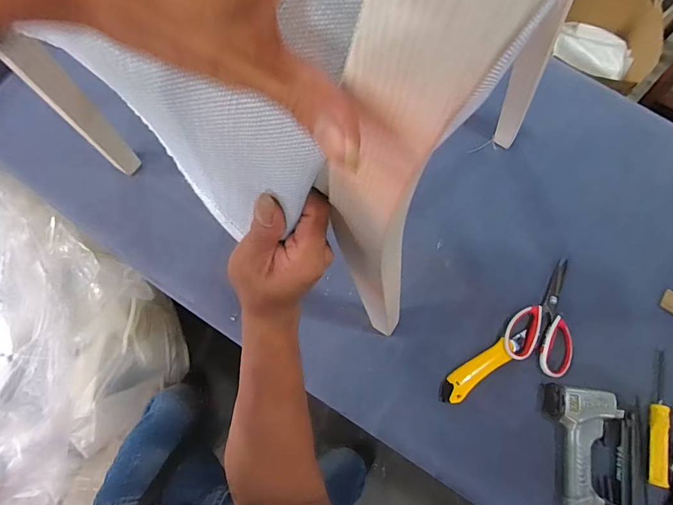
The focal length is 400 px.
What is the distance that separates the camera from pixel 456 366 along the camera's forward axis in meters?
0.59

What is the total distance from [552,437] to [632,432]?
0.12 metres

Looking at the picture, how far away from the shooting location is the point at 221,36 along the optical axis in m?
0.14

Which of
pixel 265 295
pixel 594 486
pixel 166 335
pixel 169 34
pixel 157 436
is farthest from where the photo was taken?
pixel 166 335

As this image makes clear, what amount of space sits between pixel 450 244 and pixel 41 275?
78.0 cm

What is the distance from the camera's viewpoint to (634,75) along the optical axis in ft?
4.29

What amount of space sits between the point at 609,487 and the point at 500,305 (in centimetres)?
29.8

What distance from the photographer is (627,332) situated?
60.1cm

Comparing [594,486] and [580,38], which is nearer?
[594,486]

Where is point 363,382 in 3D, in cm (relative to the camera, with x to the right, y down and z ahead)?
(4.3, 20.5, 60.5)

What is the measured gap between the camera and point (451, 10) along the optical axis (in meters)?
0.11

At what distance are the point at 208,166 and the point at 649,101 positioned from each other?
155.9 cm

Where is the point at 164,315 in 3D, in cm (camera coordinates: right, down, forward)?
(-46.6, 17.8, 111.5)

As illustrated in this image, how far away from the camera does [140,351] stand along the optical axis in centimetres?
101.5

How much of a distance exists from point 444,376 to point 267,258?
409 mm

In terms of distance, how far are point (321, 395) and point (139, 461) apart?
335 millimetres

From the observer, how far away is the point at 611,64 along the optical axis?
1320mm

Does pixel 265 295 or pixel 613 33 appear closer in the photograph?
pixel 265 295

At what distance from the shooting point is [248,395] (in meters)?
0.36

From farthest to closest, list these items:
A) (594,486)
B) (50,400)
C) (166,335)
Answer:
1. (166,335)
2. (50,400)
3. (594,486)

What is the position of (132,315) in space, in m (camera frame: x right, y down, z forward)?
(-0.487, 0.159, 0.990)

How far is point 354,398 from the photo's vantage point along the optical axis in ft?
1.97
